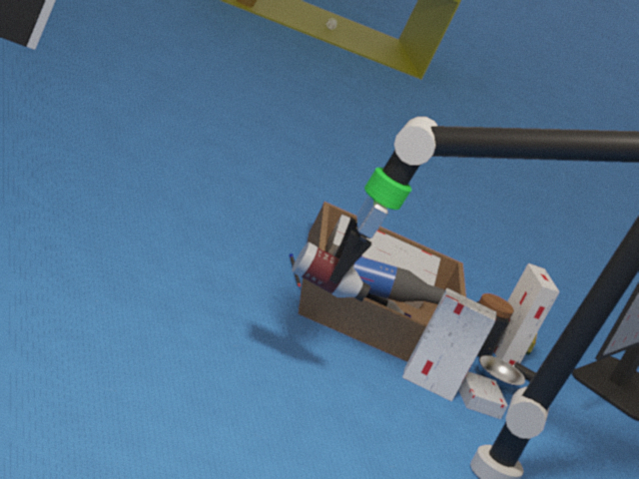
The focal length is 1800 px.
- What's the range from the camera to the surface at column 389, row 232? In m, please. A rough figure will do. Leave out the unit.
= 3.5
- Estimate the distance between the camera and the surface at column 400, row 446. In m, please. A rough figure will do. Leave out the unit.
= 2.9
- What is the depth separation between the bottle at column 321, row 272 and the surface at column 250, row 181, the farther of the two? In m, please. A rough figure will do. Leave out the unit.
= 0.8
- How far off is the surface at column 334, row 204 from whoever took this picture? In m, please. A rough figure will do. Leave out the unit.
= 3.7
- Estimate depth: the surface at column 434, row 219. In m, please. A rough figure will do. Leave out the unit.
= 3.9
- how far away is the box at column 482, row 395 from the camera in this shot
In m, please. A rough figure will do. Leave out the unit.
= 3.1
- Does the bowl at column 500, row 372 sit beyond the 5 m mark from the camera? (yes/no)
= no
